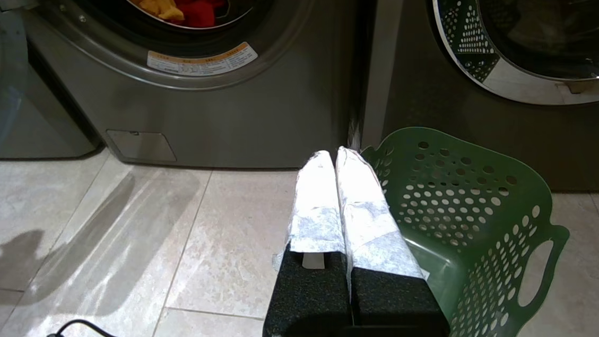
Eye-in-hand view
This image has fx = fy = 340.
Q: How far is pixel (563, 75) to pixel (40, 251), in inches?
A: 47.6 in
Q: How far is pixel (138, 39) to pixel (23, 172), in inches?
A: 25.0 in
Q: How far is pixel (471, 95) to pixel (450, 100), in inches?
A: 1.6 in
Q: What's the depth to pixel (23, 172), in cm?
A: 102.5 cm
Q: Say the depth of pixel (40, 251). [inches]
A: 33.7 in
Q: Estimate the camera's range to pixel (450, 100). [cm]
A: 68.3 cm
